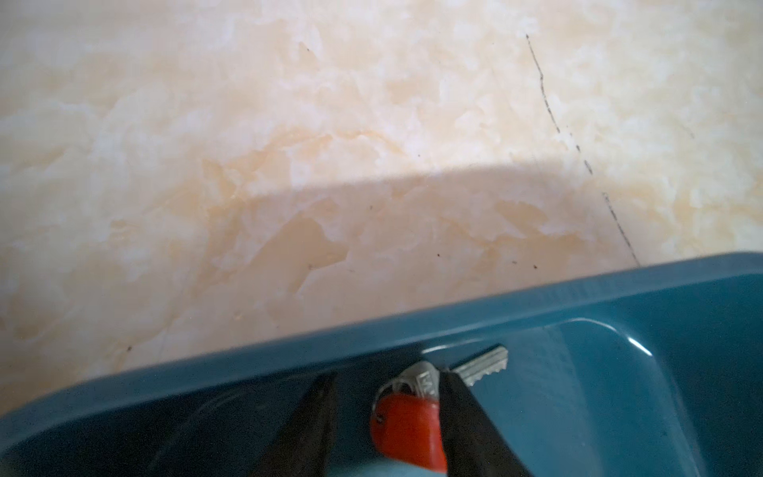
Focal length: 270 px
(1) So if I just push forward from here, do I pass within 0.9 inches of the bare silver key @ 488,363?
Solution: No
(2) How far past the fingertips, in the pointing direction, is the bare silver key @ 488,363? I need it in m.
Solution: 0.020 meters
